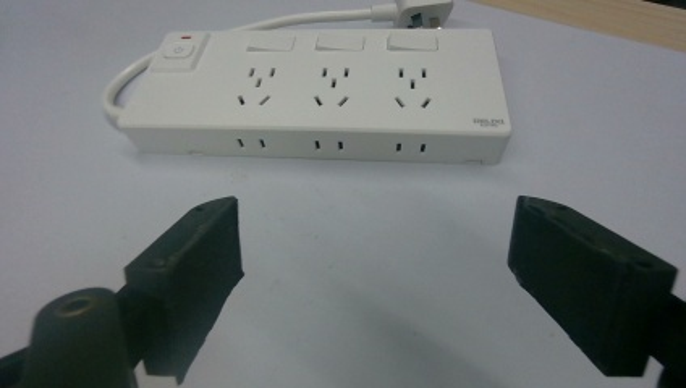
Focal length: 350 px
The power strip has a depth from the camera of 7.5 in.
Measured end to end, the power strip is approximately 8.3 in.
